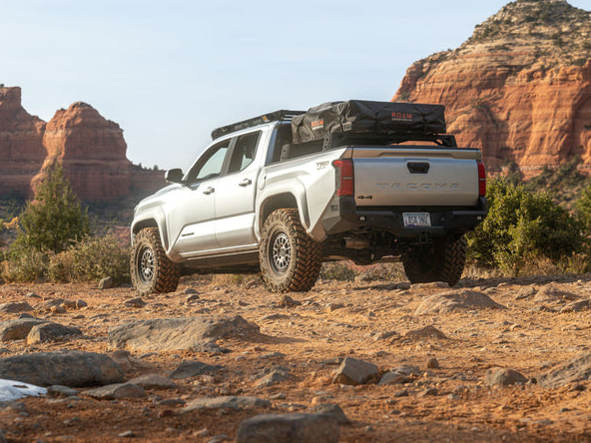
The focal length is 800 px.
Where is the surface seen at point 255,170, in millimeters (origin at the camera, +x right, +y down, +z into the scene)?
(-523, -667, 10393)

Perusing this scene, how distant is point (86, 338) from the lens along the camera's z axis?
6.93 meters

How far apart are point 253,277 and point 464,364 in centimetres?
1036

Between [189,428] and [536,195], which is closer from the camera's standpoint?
[189,428]

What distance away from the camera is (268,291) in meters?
10.8

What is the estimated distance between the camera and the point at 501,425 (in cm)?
375

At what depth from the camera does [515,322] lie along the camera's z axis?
693cm

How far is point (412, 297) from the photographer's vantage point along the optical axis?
8831 millimetres

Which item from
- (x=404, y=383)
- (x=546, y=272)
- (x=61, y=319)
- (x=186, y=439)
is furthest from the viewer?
(x=546, y=272)

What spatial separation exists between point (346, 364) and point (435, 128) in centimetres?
581

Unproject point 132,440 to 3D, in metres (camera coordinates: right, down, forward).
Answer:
(-0.72, 0.96, 3.56)

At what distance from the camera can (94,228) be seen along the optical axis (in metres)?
22.9

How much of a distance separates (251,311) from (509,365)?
12.6 ft

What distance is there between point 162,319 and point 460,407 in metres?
3.35

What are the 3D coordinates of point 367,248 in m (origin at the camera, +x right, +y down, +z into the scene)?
(0.88, 0.33, 9.73)

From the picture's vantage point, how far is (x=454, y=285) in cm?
1060

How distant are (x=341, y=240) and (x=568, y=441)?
632cm

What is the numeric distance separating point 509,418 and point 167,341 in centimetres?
320

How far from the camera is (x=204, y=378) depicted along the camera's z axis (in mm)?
4999

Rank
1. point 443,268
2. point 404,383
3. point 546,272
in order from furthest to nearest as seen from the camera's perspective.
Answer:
1. point 546,272
2. point 443,268
3. point 404,383

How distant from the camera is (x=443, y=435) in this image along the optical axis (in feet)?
11.7

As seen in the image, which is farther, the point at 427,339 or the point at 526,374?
the point at 427,339

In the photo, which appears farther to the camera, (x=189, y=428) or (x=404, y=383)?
(x=404, y=383)
